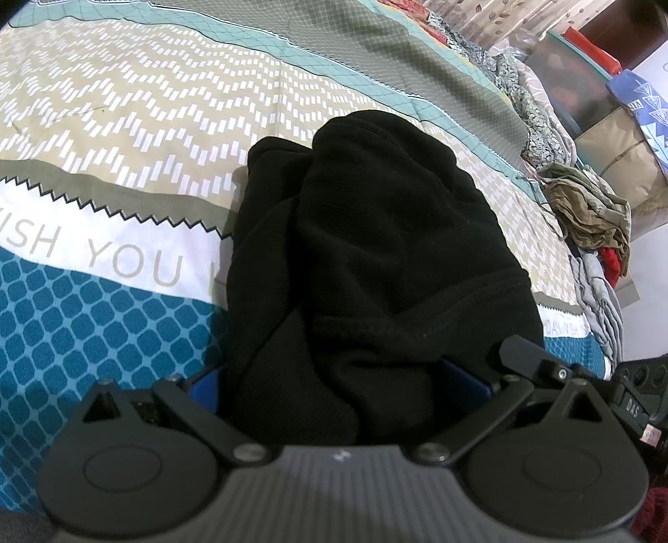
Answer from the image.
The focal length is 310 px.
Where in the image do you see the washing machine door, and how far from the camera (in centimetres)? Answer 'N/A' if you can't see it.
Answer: N/A
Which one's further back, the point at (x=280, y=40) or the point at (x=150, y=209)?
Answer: The point at (x=280, y=40) is the farther one.
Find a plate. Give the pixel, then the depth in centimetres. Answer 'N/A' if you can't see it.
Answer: N/A
